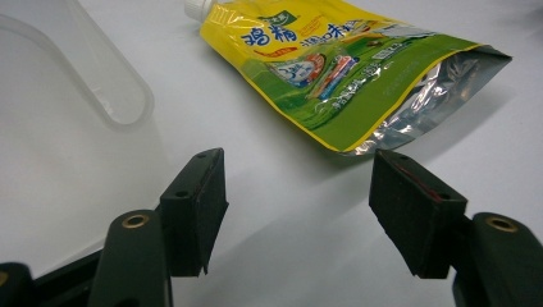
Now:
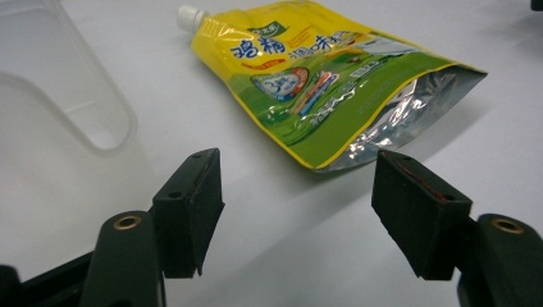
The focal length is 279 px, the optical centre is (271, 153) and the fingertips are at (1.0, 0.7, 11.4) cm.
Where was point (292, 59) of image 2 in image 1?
[305, 47]
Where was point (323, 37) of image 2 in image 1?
[335, 26]
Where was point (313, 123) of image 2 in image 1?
[335, 106]
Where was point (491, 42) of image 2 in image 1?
[506, 33]
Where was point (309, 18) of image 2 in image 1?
[319, 8]
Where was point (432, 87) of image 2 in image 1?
[453, 73]
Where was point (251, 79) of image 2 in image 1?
[265, 65]
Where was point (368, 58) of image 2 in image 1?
[389, 41]
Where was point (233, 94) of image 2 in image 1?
[247, 79]
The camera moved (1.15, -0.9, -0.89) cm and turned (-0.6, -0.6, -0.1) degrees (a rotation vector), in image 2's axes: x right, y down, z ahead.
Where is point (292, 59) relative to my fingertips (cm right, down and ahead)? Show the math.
Match in image 1: (305, 47)
Lens distortion: small
Corrected for the turn = (305, 47) rotated by (0.6, 0.6, 0.1) degrees = (308, 44)
Parallax in x = 308 - 292 = 16 px
Pixels from centre = 308 - 271 = 37 px
Depth = (focal length * move right - pixels from centre * move ahead) / parallax = (279 * 1.15 - 37 * (-0.89)) / 16 = (320.85 - (-32.93)) / 16 = 353.78 / 16 = 22.1 cm
Right of the camera = (x - centre x) * depth / focal length = (292 - 271) * 22.1 / 279 = 1.7 cm
Down from the camera = (y - centre y) * depth / focal length = (59 - 153) * 22.1 / 279 = -7.4 cm
From the fingertips = (right, down, depth) - fingertips = (1.7, -7.4, 22.1) - (1.0, 0.7, 11.4) = (0.7, -8.1, 10.7) cm
Would closing now pinch that exact spot? no
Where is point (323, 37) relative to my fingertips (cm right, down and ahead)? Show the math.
Match in image 1: (335, 26)
Lens distortion: small
Corrected for the turn = (335, 26) rotated by (0.6, 0.6, 0.1) degrees = (339, 22)
Parallax in x = 339 - 323 = 16 px
Pixels from centre = 339 - 271 = 68 px
Depth = (focal length * move right - pixels from centre * move ahead) / parallax = (279 * 1.15 - 68 * (-0.89)) / 16 = (320.85 - (-60.52)) / 16 = 381.37 / 16 = 23.8 cm
Right of the camera = (x - centre x) * depth / focal length = (323 - 271) * 23.8 / 279 = 4.4 cm
Down from the camera = (y - centre y) * depth / focal length = (37 - 153) * 23.8 / 279 = -9.9 cm
From the fingertips = (right, down, depth) - fingertips = (4.4, -9.9, 23.8) - (1.0, 0.7, 11.4) = (3.4, -10.6, 12.4) cm
Would closing now pinch that exact spot? no
